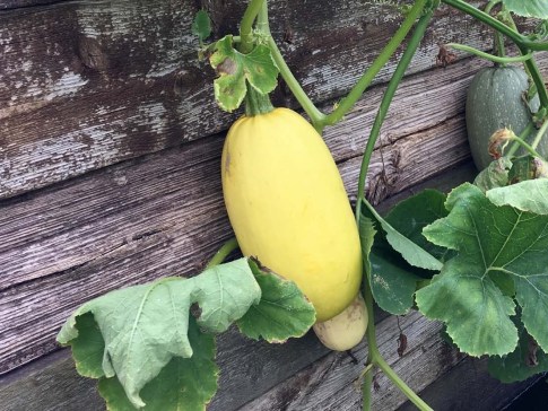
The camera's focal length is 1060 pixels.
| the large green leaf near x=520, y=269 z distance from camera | 1.28m |
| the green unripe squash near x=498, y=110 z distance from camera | 1.52m |
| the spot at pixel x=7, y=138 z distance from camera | 1.11m |
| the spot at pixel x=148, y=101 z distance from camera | 1.20m |
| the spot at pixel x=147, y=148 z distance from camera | 1.21m |
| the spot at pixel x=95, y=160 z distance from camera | 1.17m |
